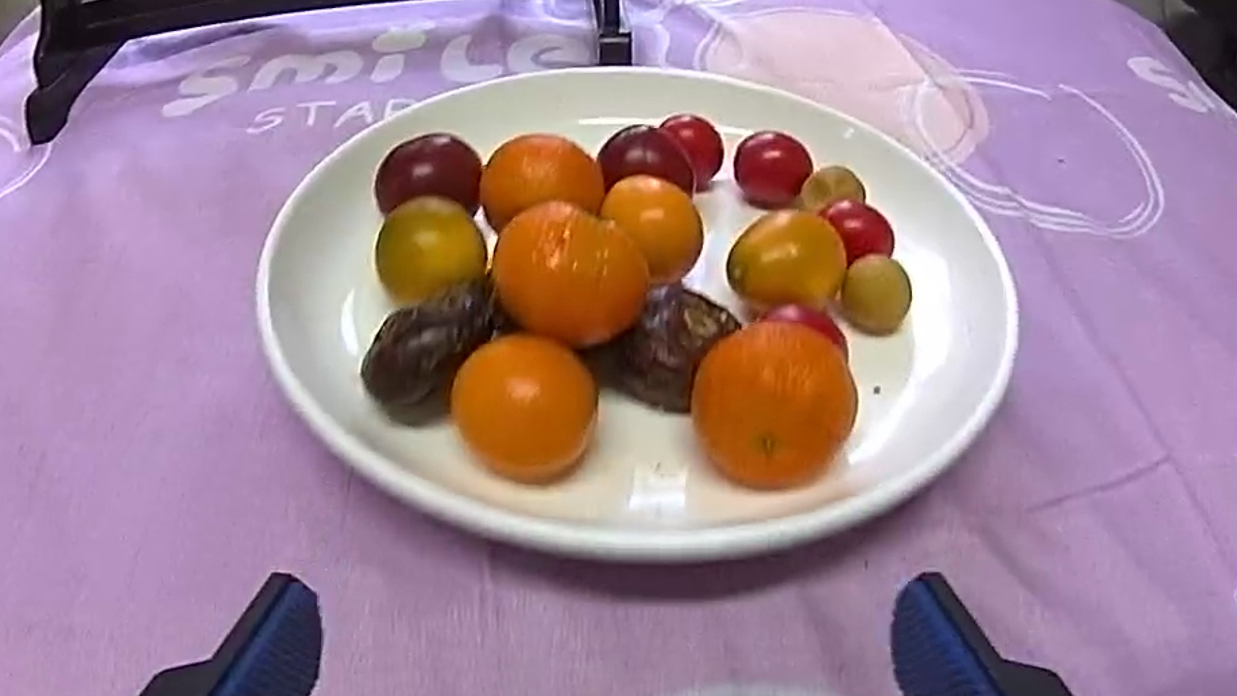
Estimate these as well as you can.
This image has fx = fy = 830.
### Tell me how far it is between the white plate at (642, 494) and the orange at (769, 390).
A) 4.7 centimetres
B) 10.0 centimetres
A

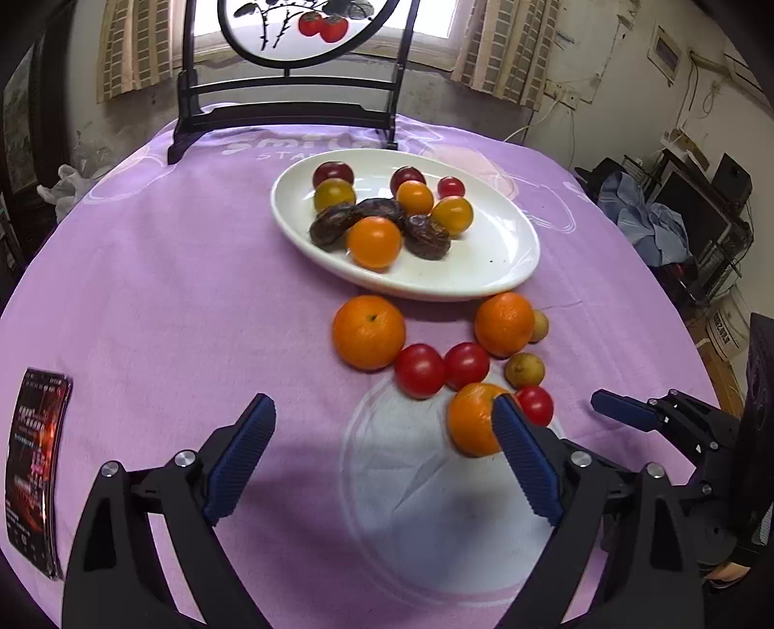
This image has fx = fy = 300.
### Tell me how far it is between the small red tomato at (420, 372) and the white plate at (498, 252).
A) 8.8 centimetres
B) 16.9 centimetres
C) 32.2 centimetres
B

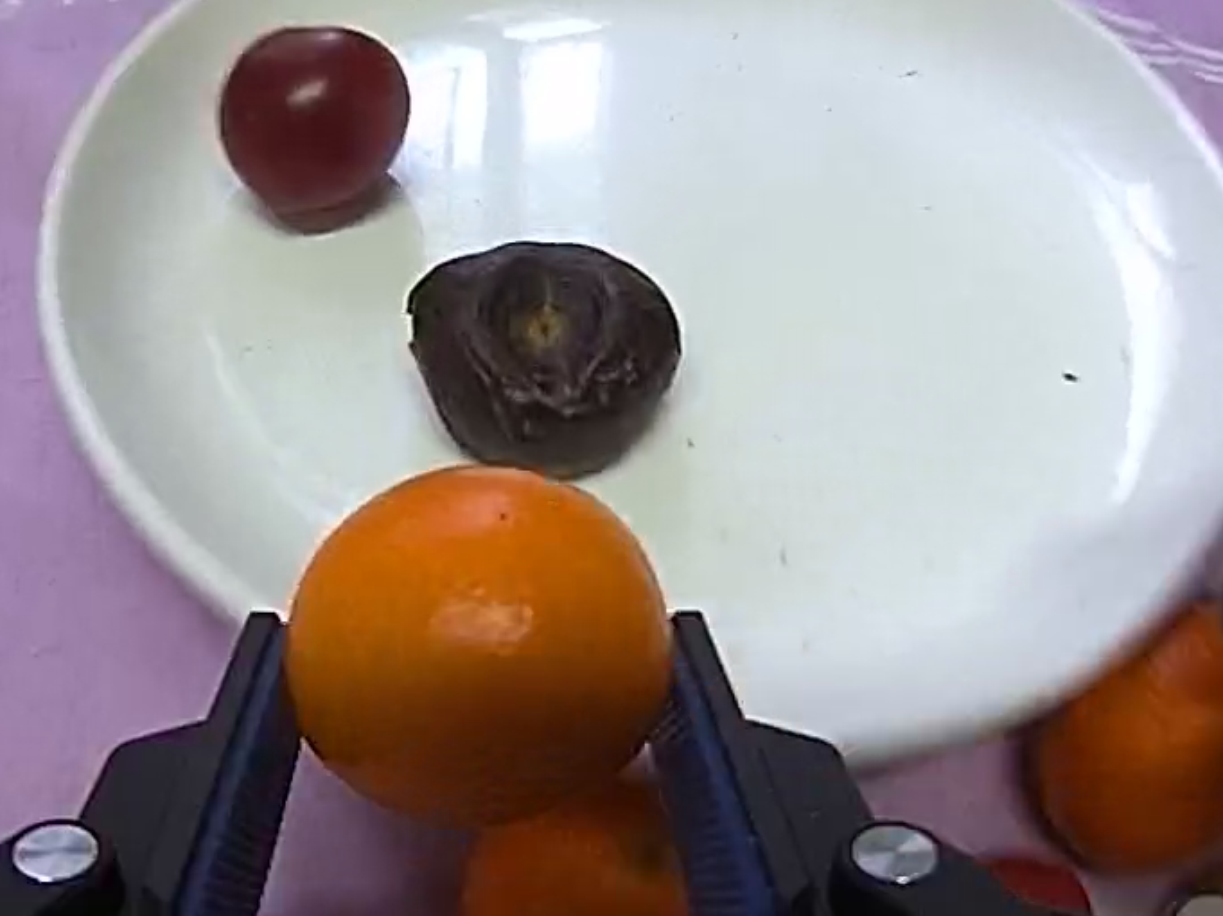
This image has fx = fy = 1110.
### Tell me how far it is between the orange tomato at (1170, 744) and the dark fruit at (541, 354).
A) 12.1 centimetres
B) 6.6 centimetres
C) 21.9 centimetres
A

